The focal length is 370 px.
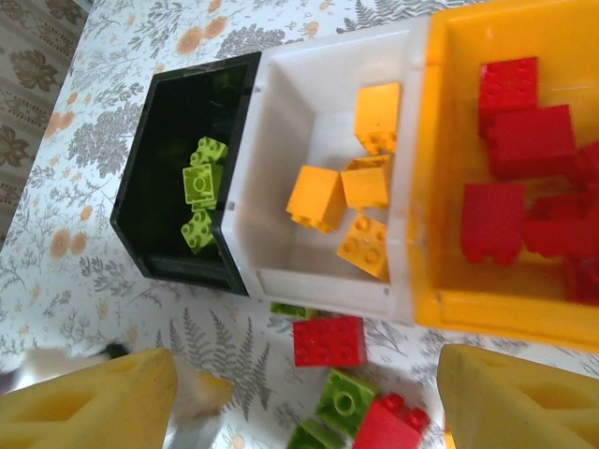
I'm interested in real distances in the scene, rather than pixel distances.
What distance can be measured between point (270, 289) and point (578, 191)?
20.2 centimetres

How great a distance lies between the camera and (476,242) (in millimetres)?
208

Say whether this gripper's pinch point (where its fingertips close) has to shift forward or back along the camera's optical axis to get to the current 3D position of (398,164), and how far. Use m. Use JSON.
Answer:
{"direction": "forward", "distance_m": 0.105}

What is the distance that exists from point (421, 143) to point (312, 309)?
0.135 meters

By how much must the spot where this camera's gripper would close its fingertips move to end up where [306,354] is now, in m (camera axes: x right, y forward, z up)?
(0.002, 0.159, -0.054)

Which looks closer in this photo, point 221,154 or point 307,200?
point 307,200

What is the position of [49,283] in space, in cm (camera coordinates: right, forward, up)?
(-31.6, 45.1, -7.4)

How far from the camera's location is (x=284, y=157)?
0.947 ft

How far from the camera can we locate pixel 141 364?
0.260ft

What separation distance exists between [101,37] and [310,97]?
0.458 m

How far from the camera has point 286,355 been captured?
282 mm

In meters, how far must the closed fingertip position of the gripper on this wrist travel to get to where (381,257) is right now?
0.142

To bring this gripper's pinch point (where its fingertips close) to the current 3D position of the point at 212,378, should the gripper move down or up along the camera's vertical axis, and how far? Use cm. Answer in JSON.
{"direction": "down", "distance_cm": 6.8}

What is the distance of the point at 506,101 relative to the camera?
0.217 meters

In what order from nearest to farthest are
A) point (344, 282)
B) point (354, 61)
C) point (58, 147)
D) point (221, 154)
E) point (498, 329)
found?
1. point (498, 329)
2. point (344, 282)
3. point (354, 61)
4. point (221, 154)
5. point (58, 147)

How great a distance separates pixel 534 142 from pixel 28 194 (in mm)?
632

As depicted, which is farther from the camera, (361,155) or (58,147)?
(58,147)

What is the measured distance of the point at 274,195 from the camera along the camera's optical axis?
0.278 m

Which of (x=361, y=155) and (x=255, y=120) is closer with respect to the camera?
(x=255, y=120)

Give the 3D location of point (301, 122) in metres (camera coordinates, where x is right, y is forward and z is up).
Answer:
(0.000, 0.308, 0.086)

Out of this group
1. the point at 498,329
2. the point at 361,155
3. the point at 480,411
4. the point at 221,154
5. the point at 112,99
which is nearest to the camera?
the point at 480,411

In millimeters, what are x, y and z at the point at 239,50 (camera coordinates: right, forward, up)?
(-71, 407, 195)

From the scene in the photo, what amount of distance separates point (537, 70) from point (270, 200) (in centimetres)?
18.9

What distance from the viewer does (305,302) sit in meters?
0.251

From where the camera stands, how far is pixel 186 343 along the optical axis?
0.329 m

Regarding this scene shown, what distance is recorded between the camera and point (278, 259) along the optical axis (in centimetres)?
28.7

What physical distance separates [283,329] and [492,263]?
0.159 m
